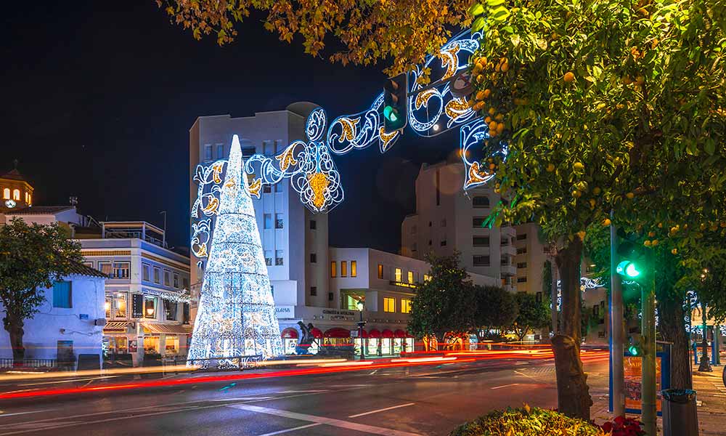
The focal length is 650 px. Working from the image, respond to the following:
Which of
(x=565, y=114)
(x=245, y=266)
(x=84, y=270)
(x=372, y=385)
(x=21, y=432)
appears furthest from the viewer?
(x=84, y=270)

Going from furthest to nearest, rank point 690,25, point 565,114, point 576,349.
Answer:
point 576,349
point 565,114
point 690,25

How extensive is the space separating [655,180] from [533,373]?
29.5m

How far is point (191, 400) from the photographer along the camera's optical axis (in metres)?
19.6

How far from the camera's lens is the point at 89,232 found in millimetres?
63688

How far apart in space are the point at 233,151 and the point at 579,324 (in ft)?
91.1

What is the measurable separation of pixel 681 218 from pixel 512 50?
8.68 feet

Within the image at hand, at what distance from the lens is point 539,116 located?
20.6ft

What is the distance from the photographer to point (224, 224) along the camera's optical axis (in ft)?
107

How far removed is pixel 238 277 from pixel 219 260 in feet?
4.17

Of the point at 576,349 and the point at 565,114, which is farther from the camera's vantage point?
the point at 576,349

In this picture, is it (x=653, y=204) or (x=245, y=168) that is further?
(x=245, y=168)

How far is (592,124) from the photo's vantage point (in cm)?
568

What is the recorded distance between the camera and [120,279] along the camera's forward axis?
56.8 m

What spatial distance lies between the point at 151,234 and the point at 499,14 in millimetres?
71043

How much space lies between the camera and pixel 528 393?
22.9 meters

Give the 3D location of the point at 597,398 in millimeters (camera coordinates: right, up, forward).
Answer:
(7450, -5741, 20562)

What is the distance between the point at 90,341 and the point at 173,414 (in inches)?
1102

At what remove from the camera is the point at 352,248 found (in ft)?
208

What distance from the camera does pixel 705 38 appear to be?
509cm

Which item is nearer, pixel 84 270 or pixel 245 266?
pixel 245 266

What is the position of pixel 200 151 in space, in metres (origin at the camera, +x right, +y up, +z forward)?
(-14.48, 5.93, 57.66)

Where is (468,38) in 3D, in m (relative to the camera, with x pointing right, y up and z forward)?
(2.11, 3.57, 12.90)
